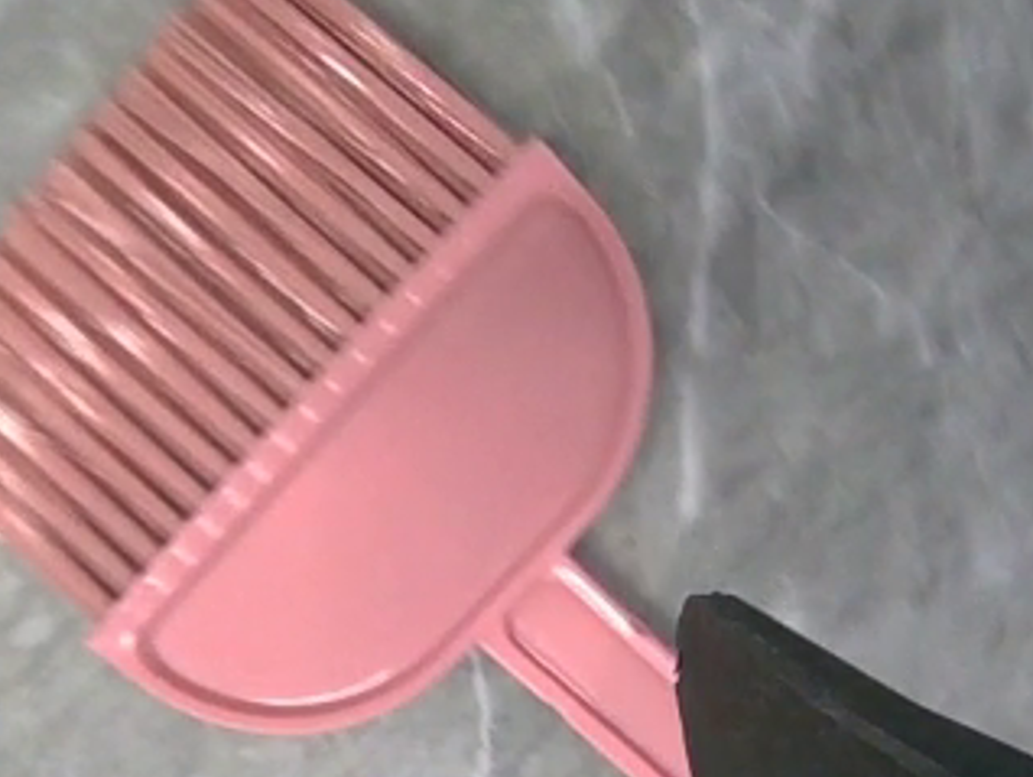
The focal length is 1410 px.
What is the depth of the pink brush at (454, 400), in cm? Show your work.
Actual size: about 11.5 cm
Opposite edges: (199, 713), (602, 220)
Size in pixels = sqrt((602 - 199)^2 + (713 - 220)^2) = 637 px
Depth = focal length * actual size / size in pixels = 1410 * 11.5 / 637 = 25.5 cm
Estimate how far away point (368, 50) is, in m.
0.245
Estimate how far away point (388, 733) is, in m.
0.264
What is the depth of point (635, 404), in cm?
24.5
